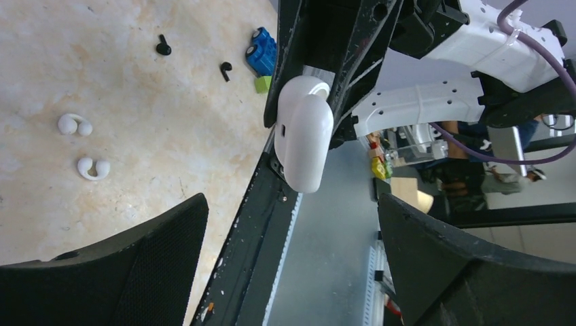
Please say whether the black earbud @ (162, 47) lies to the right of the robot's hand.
No.
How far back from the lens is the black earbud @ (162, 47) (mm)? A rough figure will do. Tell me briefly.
Roughly 387 millimetres from the viewpoint.
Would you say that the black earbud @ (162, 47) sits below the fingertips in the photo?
No.
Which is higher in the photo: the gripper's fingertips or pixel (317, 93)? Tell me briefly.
Pixel (317, 93) is higher in the photo.
